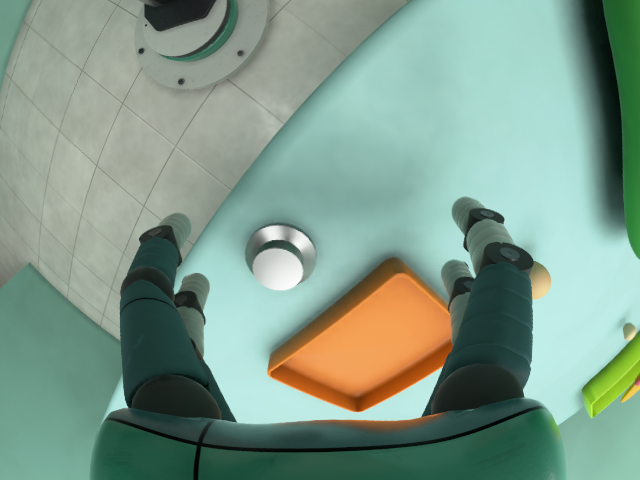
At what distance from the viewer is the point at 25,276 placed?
3.363 ft

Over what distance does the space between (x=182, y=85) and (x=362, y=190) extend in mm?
851

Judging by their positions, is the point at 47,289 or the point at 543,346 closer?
the point at 543,346

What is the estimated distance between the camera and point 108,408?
38.9cm

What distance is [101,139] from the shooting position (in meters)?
0.812

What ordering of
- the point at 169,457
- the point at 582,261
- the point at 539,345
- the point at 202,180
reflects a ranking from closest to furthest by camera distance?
the point at 169,457 → the point at 582,261 → the point at 539,345 → the point at 202,180

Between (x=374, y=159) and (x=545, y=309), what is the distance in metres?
0.274

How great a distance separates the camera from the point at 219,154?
874 mm

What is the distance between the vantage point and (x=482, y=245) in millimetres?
84

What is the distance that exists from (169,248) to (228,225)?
9.3cm

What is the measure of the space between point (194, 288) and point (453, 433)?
0.434ft

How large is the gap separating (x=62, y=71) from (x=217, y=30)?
83.1 cm

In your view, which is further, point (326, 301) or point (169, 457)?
point (326, 301)

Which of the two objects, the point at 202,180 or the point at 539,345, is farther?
the point at 202,180

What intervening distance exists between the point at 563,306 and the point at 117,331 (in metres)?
1.966

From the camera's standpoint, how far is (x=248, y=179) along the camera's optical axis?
0.177 metres

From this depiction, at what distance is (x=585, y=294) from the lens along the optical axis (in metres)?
0.234

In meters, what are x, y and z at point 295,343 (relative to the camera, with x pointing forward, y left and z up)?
(0.222, 0.021, -0.088)

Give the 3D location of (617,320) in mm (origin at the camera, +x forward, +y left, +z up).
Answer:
(277, -549, -149)

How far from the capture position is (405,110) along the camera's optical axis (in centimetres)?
15.2

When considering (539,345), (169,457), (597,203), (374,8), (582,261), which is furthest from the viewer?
(374,8)

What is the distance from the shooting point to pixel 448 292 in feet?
0.421

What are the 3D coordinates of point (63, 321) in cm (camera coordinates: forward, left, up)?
(111.7, 157.5, -50.0)
